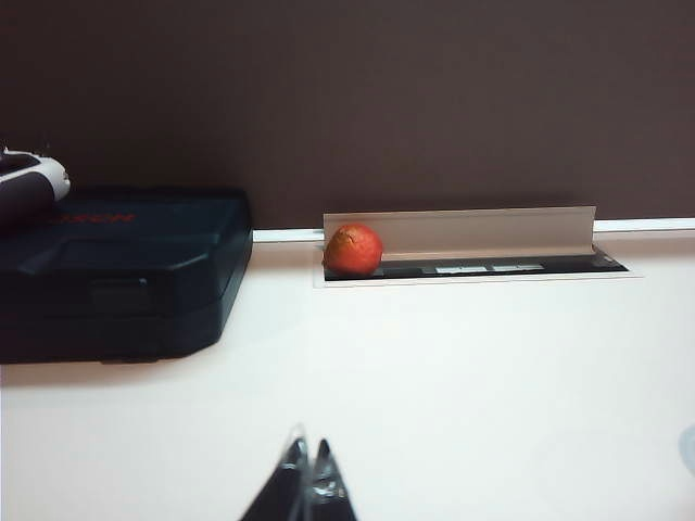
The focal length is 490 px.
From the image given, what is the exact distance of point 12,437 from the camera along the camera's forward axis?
348 mm

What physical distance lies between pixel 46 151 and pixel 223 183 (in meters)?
0.218

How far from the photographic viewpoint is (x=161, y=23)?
0.570 m

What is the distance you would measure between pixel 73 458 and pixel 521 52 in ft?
2.025

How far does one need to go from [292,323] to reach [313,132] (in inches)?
10.54

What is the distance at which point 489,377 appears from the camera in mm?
412

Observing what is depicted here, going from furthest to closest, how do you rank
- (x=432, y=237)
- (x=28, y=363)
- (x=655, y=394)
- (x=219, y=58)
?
1. (x=432, y=237)
2. (x=219, y=58)
3. (x=28, y=363)
4. (x=655, y=394)

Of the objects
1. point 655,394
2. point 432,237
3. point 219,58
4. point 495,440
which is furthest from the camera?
point 432,237

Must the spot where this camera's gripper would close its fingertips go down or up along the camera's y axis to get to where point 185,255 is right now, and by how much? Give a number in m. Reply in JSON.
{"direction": "up", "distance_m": 0.043}

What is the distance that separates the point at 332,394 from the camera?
0.392 meters

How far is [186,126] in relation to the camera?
620 millimetres

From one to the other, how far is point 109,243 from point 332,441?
10.80 inches

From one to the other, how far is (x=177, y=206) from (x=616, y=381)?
0.471 meters

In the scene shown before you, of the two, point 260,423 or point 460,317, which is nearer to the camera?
point 260,423

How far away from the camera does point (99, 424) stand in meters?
0.361

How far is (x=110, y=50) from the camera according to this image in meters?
0.578

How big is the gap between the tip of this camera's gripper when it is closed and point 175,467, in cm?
27.1

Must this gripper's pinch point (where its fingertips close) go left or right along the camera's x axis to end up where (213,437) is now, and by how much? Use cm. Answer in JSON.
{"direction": "left", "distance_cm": 9.2}

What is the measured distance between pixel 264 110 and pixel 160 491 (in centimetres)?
45.5

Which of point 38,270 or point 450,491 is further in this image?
point 38,270

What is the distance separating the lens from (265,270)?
61.3 centimetres

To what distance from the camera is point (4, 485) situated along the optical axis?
0.309m

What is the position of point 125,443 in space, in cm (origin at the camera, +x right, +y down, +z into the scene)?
(-16.1, 12.6, 34.4)

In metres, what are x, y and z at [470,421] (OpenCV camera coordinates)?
(0.084, 0.117, 0.362)

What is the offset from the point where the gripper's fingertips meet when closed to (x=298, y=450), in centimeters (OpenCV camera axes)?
(-3.0, 9.0, 23.9)

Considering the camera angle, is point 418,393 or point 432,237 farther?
point 432,237

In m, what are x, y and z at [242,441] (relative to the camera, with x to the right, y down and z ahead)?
(-0.079, 0.125, 0.345)
